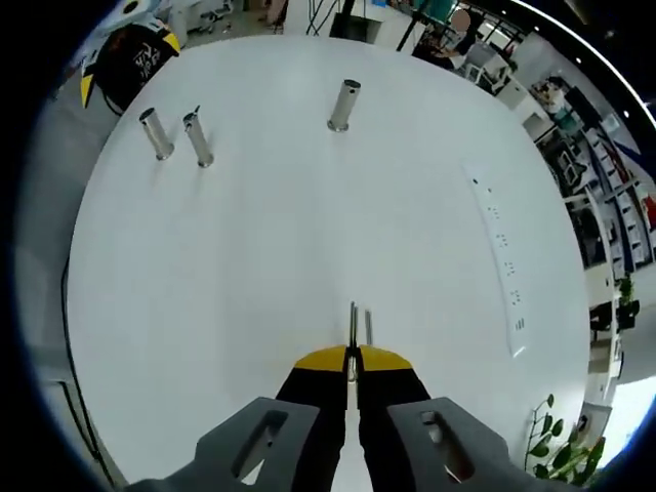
Quick one: depth of the point at 498,199? Answer: Relative to the camera, the point at 498,199 sits at a depth of 27.7cm.
Assess if the point at 416,71 is at a larger distance from the camera than the point at 249,287. Write 1 for yes and 0 for no. Answer: 1
farther from camera: the point at 285,101 or the point at 449,356? Answer: Between the point at 285,101 and the point at 449,356, the more distant from the lens is the point at 285,101.
depth of the point at 168,284 Answer: From where the picture was taken, the point at 168,284 is about 14.0cm away.
